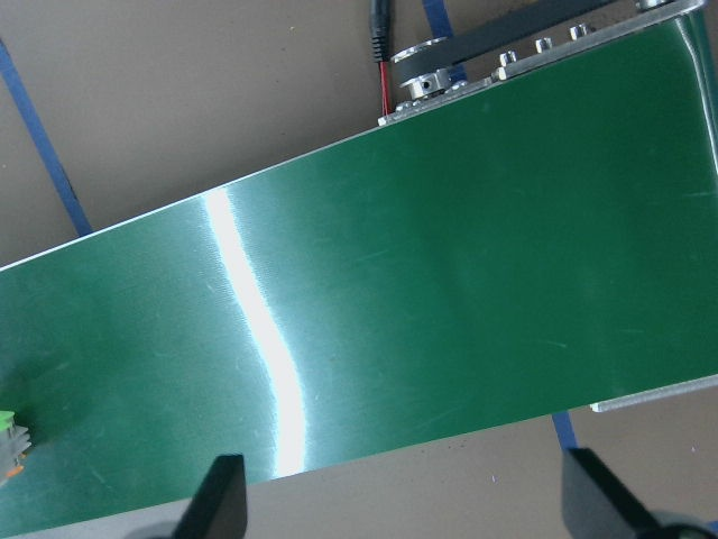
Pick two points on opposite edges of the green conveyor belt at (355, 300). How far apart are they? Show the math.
Actual size: about 14.6 cm
Endpoints: (320, 151), (391, 448)
Apparent size = sqrt((391 - 320)^2 + (448 - 151)^2) = 305 px
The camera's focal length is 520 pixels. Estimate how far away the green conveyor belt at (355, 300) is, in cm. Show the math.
Depth = focal length * actual size / apparent size = 520 * 14.6 / 305 = 24.9 cm
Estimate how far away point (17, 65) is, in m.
0.300
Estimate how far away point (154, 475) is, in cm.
28.1
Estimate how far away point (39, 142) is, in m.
0.311
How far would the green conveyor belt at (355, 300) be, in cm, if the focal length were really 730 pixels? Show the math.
Depth = focal length * actual size / apparent size = 730 * 14.6 / 305 = 34.9 cm
